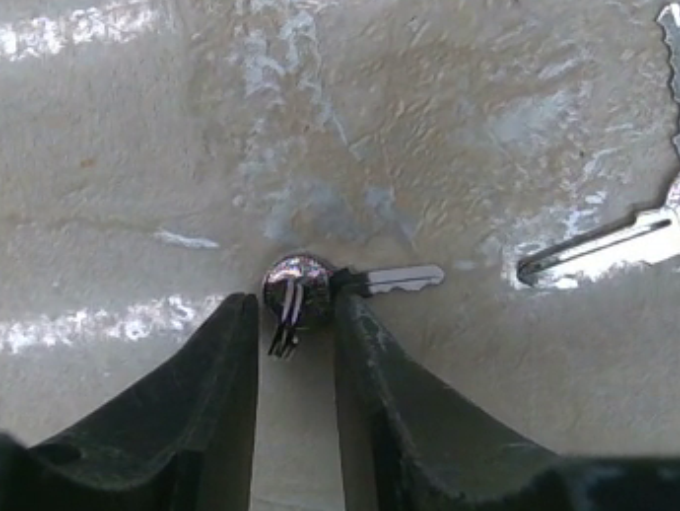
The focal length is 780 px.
> How far apart sideways are the gripper tips and the key at pixel (322, 277), and in what direction?
right: 5 mm
> In the direction the gripper is pointing, how far off is the key at pixel (322, 277)?
6 mm
